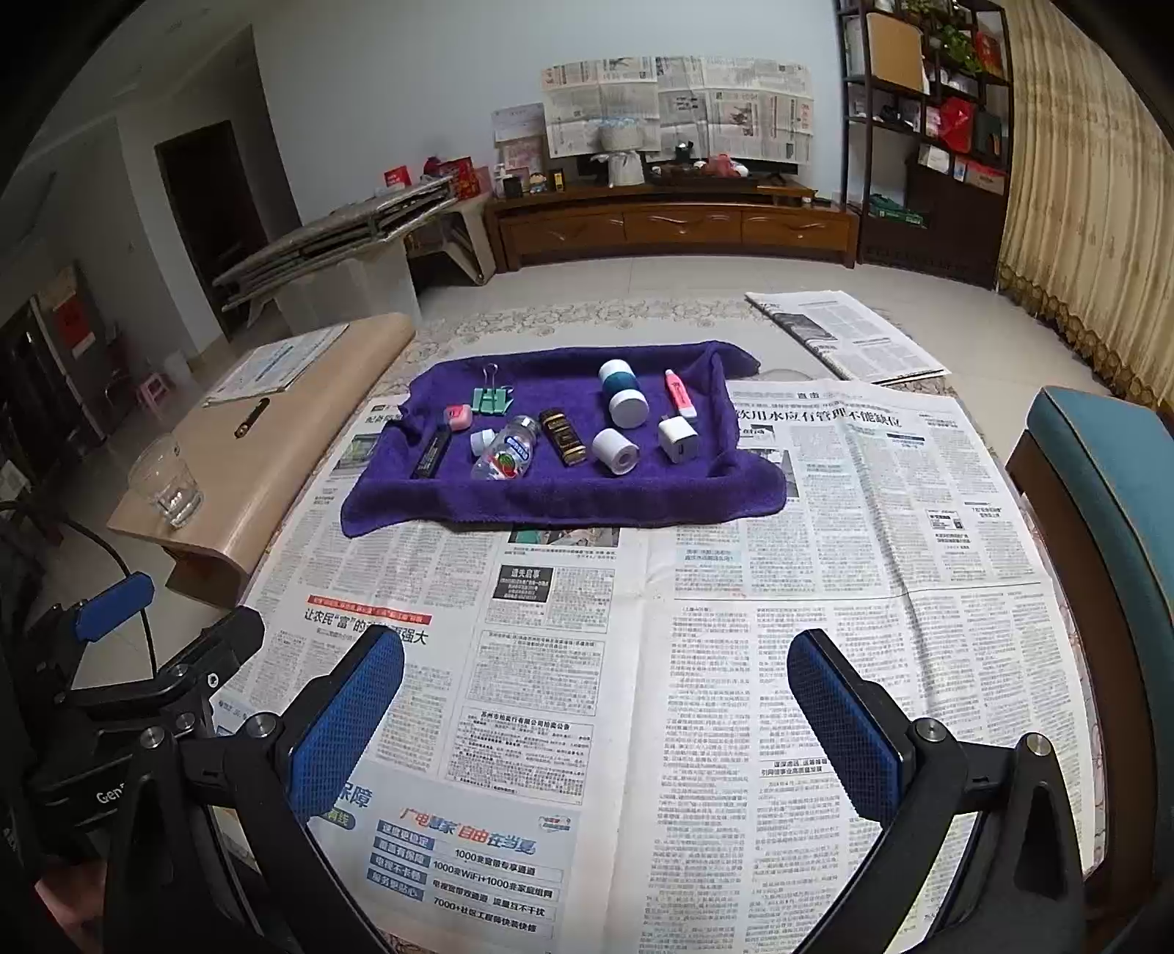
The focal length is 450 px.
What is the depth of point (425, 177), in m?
1.851
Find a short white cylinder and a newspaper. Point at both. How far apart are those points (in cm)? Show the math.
Short white cylinder: pixel (613, 448), depth ≈ 37.4 cm
Newspaper: pixel (862, 346), depth ≈ 50.5 cm
Difference across the image ≈ 38.0 cm
Depth difference = 50.5 - 37.4 = 13.1 cm
Distance = √(difference across the image² + depth difference²) = √(38.0² + 13.1²) = 40.2 cm
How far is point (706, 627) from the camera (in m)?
0.290
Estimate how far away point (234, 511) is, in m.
0.373
